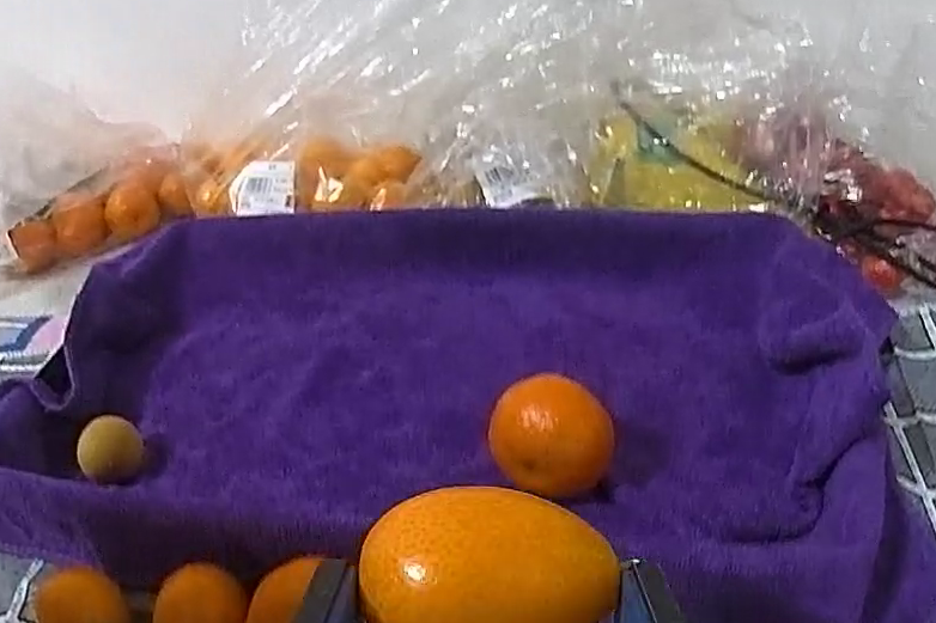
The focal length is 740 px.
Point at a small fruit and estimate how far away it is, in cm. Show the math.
Pixel: (551, 435)
Edges: (490, 420), (613, 450)
Size in the image = √((613 - 490)² + (450 - 420)²) = 127 px
True size ≈ 4.1 cm
Depth = focal length × true size / size in the image = 740 × 4.1 / 127 = 23.9 cm
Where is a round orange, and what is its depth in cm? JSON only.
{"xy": [199, 614], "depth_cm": 20.0}
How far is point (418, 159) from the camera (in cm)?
43.0
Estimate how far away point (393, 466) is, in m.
0.270
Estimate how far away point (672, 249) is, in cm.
34.0
